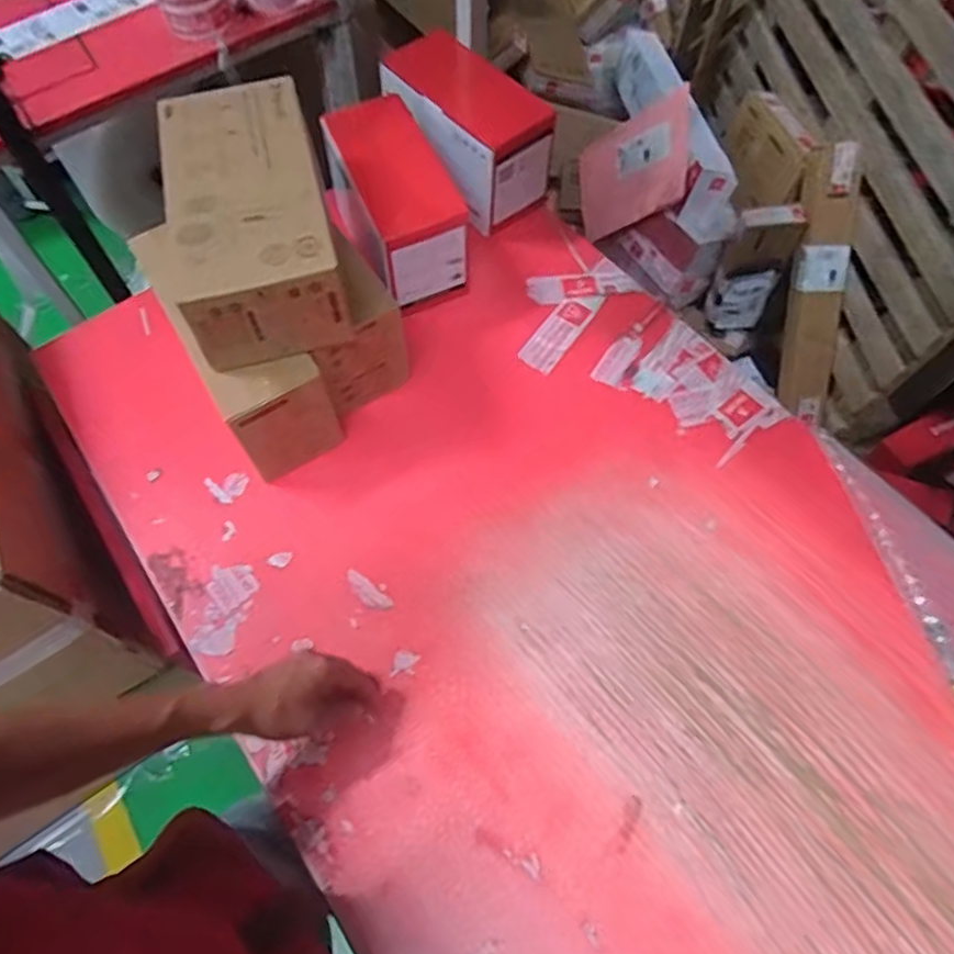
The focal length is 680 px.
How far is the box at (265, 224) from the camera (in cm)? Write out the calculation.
Endpoints: (211, 91), (271, 362)
True size ≈ 28.8 cm
Apparent size = √((271 - 211)² + (362 - 91)²) = 278 px
Distance = focal length × true size / apparent size = 680 × 28.8 / 278 = 70.4 cm
